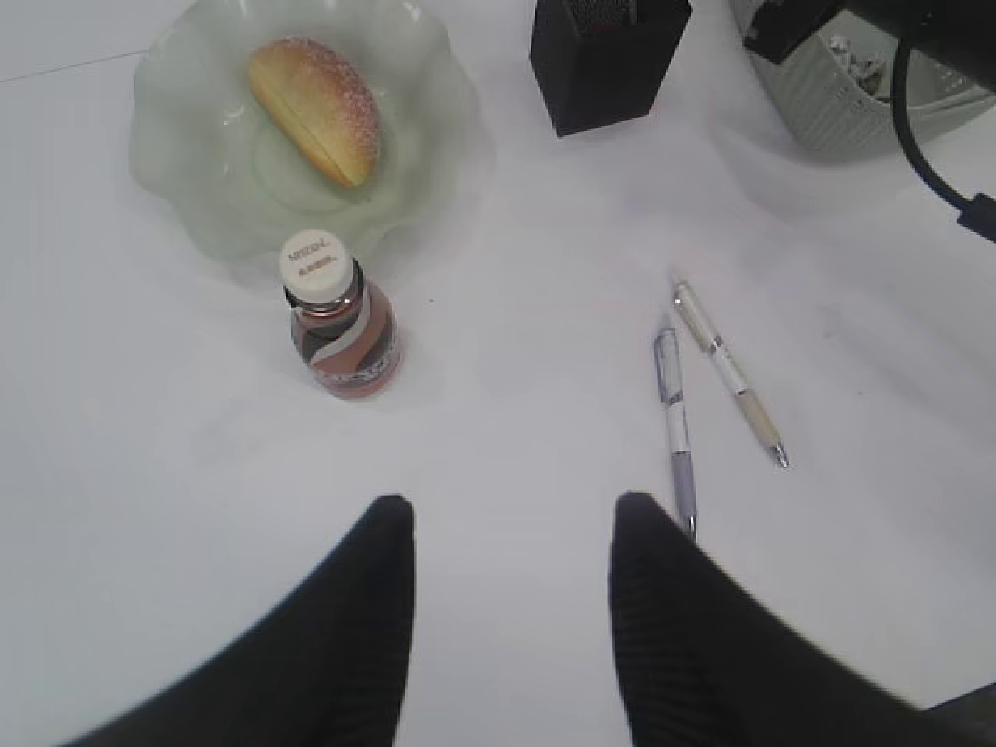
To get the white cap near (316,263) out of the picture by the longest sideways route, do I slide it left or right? Right
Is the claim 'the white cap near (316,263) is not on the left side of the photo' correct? No
